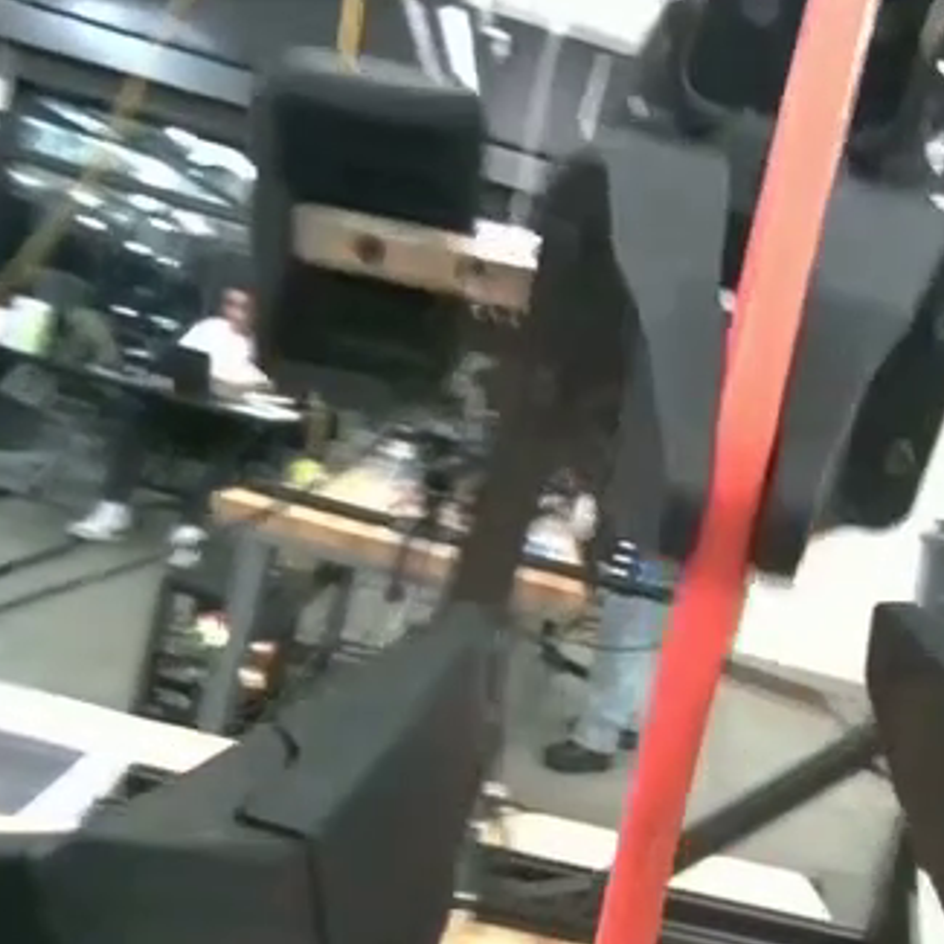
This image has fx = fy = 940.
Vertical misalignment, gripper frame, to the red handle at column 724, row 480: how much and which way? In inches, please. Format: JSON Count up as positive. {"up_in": 0.6}
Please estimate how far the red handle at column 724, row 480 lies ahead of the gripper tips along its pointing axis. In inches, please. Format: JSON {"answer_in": 0.7}
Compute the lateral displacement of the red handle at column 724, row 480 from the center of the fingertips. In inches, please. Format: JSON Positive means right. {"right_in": 0.2}
